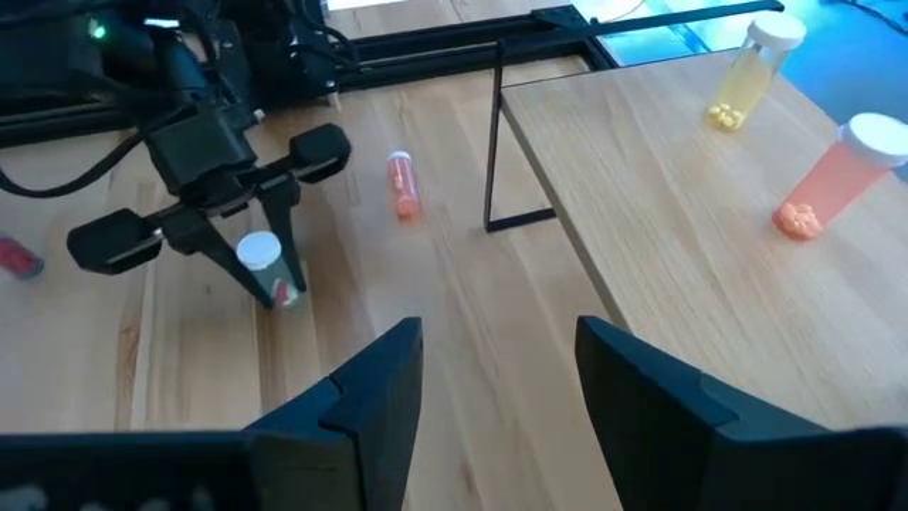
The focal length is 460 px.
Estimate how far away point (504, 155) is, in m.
0.473
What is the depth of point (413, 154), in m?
0.472
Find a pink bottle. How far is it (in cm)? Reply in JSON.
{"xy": [868, 151], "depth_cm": 18.9}
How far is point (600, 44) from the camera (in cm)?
56.1
